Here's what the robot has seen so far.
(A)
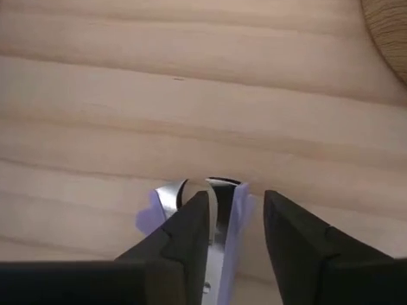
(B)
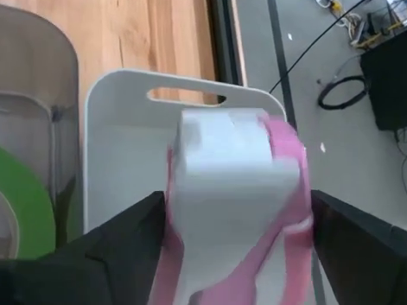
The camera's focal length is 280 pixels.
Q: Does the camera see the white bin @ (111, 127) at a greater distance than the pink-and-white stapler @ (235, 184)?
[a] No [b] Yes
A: b
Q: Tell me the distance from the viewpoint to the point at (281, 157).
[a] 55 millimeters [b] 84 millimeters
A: b
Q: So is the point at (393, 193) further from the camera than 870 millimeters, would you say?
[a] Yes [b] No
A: a
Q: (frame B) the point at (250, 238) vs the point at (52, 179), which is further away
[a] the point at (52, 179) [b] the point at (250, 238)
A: a
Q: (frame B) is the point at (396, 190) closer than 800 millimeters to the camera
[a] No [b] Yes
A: a
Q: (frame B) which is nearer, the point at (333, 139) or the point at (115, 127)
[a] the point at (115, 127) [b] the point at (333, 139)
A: a
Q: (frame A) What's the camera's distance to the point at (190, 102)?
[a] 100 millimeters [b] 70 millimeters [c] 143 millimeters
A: c
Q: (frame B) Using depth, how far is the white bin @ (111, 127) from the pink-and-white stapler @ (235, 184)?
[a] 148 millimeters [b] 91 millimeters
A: a
